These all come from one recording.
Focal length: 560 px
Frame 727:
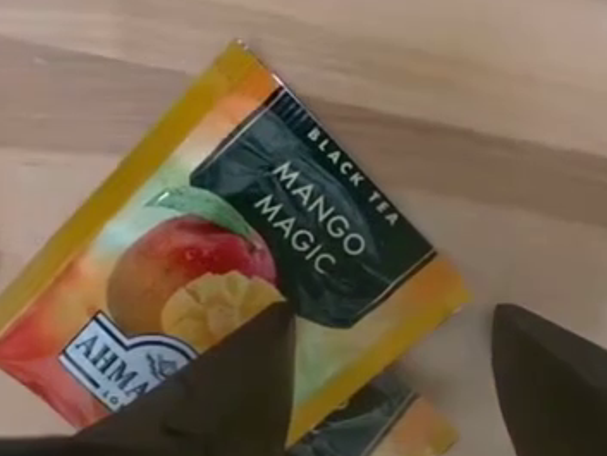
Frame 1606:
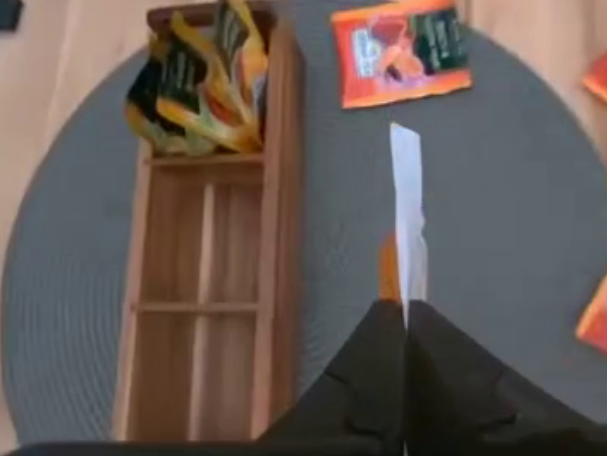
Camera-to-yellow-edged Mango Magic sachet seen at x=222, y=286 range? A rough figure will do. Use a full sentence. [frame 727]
The yellow-edged Mango Magic sachet seen at x=222, y=286 lies at roughly 11 centimeters from the camera.
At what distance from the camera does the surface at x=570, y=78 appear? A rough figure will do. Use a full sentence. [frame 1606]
By my estimate, the surface at x=570, y=78 is 31 centimeters from the camera.
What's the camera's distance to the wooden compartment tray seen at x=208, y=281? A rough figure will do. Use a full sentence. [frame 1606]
The wooden compartment tray seen at x=208, y=281 has a depth from the camera of 32 centimeters.
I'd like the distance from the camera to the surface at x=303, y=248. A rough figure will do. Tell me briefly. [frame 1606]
The depth of the surface at x=303, y=248 is 33 centimeters.
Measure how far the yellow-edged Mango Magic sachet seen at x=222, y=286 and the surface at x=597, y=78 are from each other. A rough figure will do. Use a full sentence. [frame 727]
The vector from the yellow-edged Mango Magic sachet seen at x=222, y=286 to the surface at x=597, y=78 has a length of 8 centimeters.
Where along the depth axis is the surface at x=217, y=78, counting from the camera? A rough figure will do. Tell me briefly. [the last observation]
The surface at x=217, y=78 is at a depth of 28 centimeters.
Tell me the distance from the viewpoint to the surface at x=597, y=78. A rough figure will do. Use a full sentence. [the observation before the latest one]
By my estimate, the surface at x=597, y=78 is 9 centimeters from the camera.
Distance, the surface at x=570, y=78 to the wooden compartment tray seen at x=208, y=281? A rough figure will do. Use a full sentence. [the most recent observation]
Measured in 3D, the distance from the surface at x=570, y=78 to the wooden compartment tray seen at x=208, y=281 is 24 centimeters.
